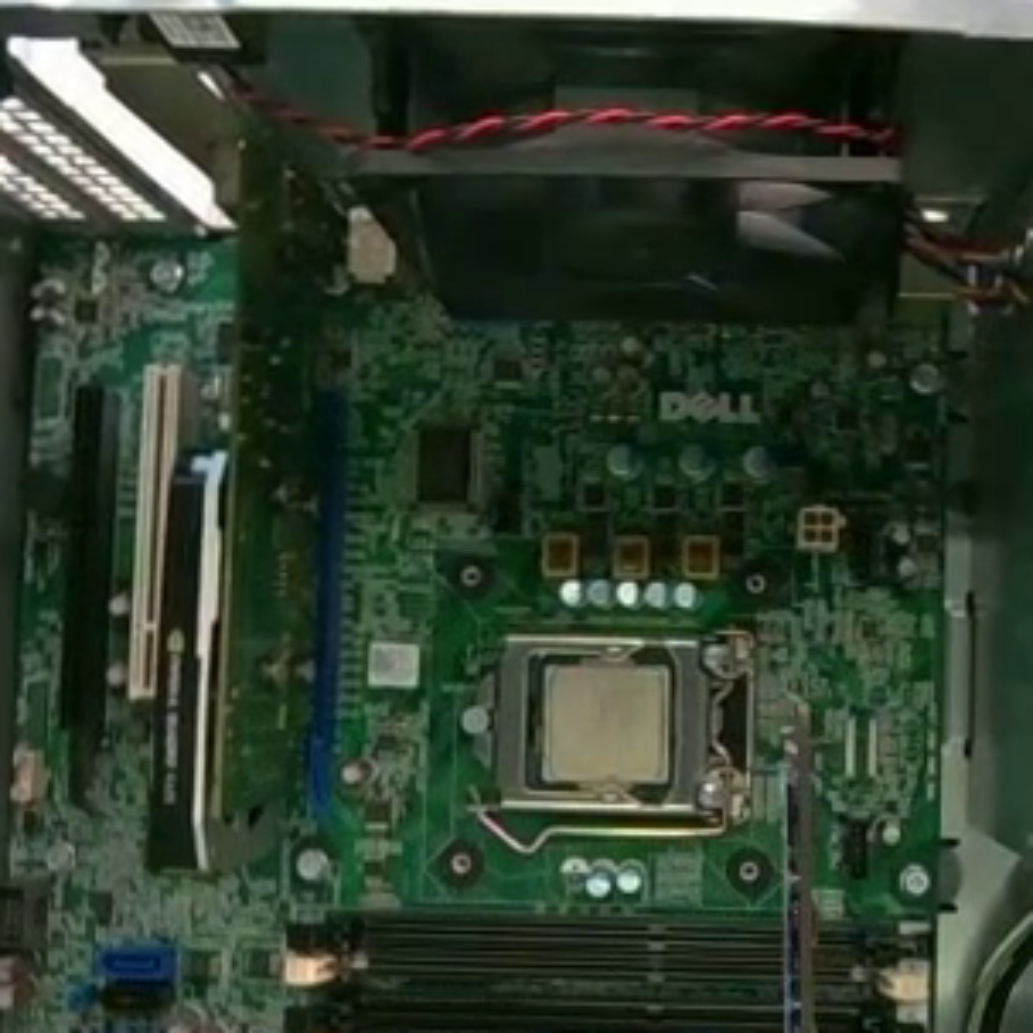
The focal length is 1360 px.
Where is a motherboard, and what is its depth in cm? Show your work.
Position in the image: (485, 669)
Edges: (23, 640), (937, 708)
Apparent size = √((937 − 23)² + (708 − 640)²) = 917 px
Physical size ≈ 24.1 cm
Distance = focal length × physical size ÷ apparent size = 1360 × 24.1 ÷ 917 = 35.7 cm
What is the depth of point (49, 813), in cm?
35.1
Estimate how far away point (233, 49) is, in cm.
22.1
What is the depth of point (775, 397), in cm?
35.9
